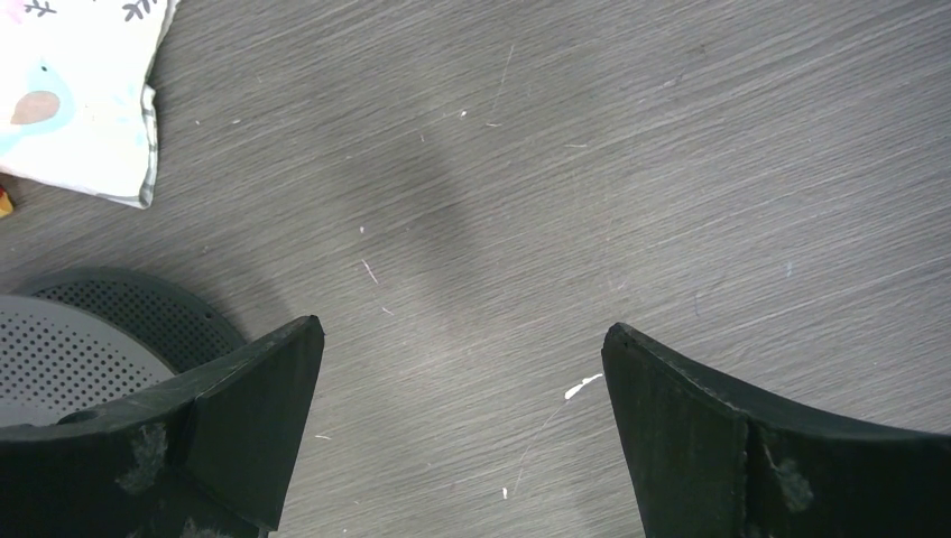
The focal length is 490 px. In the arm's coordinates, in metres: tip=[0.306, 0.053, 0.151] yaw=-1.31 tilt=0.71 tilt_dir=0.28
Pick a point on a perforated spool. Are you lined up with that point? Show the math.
Perforated spool: pixel (74, 364)
Going straight down, the gripper lands at: (466, 266)
Error right in the picture ≈ -0.186 m
Error up in the picture ≈ -0.038 m
Picture right, in the arm's axes = (cos(yaw), sin(yaw)) = (cos(-1.31), sin(-1.31)) = (0.258, -0.966)
Picture up, in the arm's axes = (-sin(yaw), cos(yaw)) = (0.966, 0.258)
Move = error right · picture right + error up · picture up = -0.186 · (0.258, -0.966) + (-0.038) · (0.966, 0.258) = (-0.085, 0.170) m
New position = tip + move = (0.306, 0.053) + (-0.085, 0.170) = (0.221, 0.223) m
Distance to move = √((-0.085)² + 0.170²) = 0.190 m
Lined up (within 0.02 m)? 0.190 ≥ 0.02, so no
